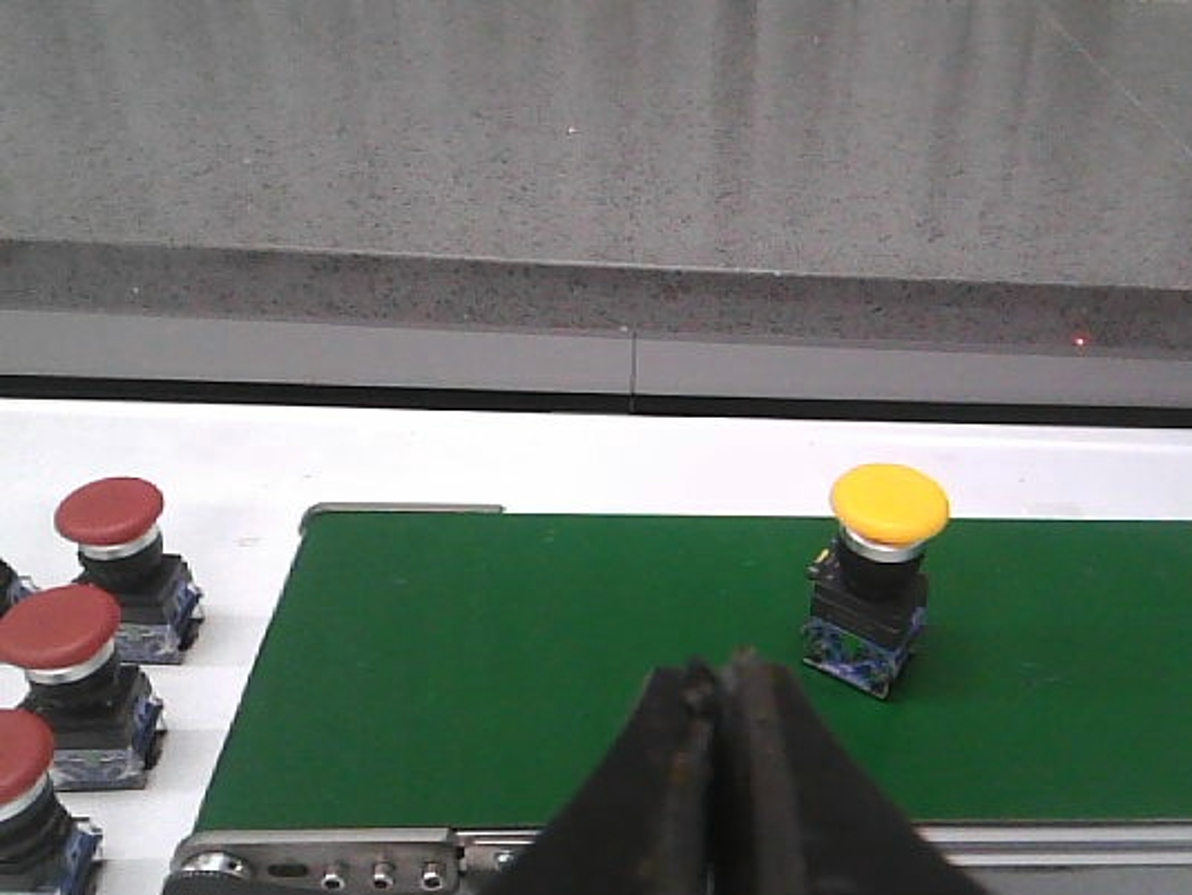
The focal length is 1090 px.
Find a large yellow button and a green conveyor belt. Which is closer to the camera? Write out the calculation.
Large yellow button: at (889, 503), depth ≈ 34.6 cm
Green conveyor belt: at (1112, 670), depth ≈ 39.6 cm
Compare the depths: 34.6 < 39.6
Answer: large yellow button
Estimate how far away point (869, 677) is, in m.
0.377
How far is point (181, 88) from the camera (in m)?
0.721
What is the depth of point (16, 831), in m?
0.340
